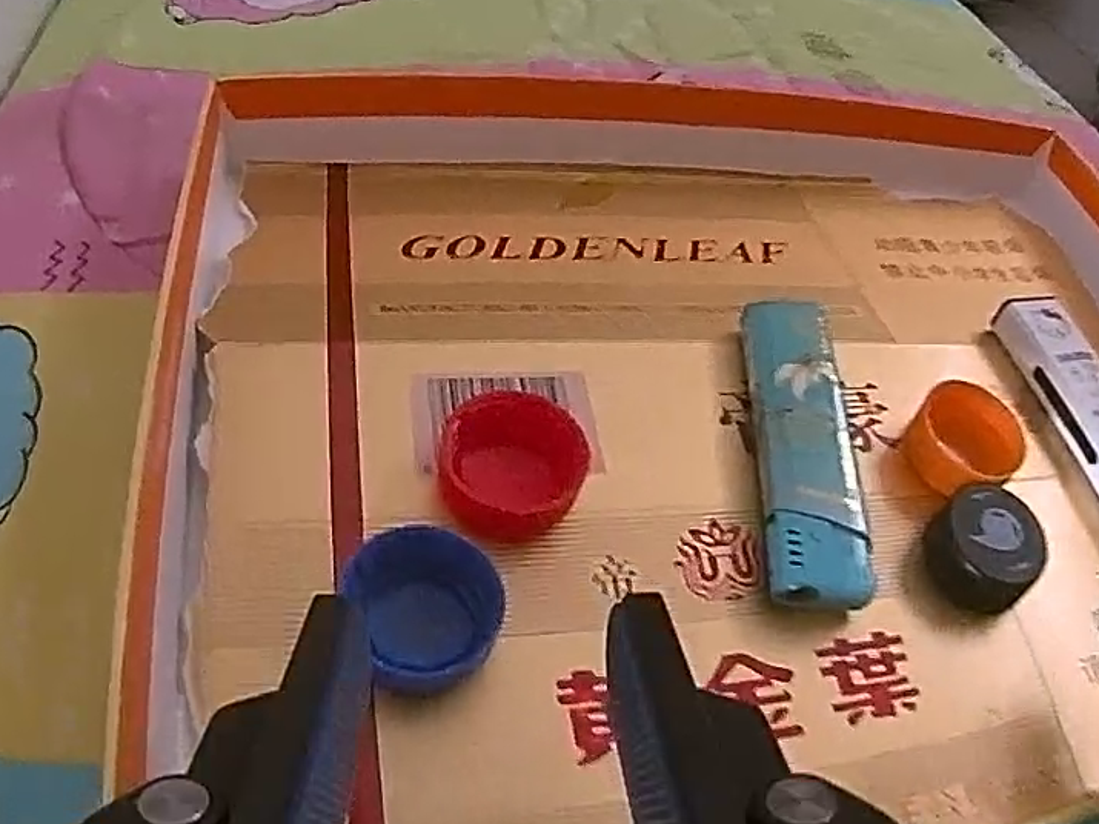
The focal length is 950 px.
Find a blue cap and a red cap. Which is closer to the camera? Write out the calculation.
Blue cap: at (421, 609), depth ≈ 17.2 cm
Red cap: at (514, 463), depth ≈ 19.8 cm
Compare the depths: 17.2 < 19.8
Closer to the camera: blue cap
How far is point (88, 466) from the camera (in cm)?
19.8
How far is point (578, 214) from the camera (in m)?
0.28
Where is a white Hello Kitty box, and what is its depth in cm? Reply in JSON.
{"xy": [1092, 412], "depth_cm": 22.2}
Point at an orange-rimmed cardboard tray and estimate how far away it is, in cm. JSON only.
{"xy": [168, 380], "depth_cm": 18.4}
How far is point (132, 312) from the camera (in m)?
0.23
